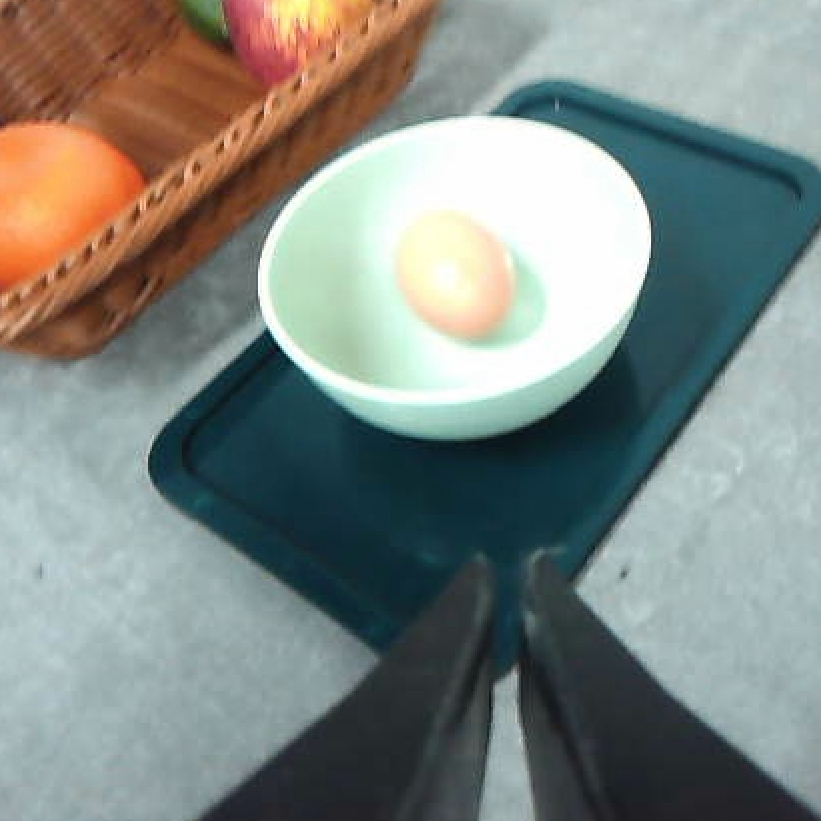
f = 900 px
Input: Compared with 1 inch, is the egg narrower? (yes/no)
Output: no
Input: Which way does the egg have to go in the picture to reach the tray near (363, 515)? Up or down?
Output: down
